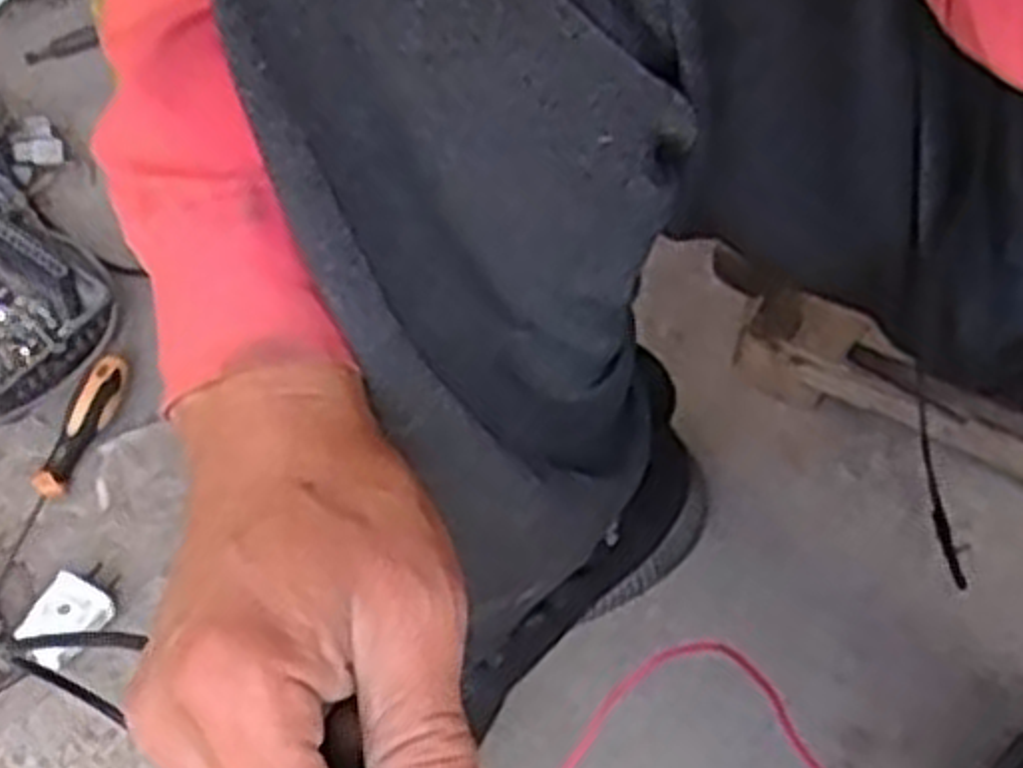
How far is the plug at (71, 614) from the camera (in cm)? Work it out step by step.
Edges: (98, 580), (35, 660)
True span ≈ 4.9 cm
Apparent span = sqrt((98 - 35)^2 + (660 - 580)^2) = 102 px
Focal length ≈ 1350 px
Depth = focal length * true span / apparent span = 1350 * 4.9 / 102 = 64.9 cm
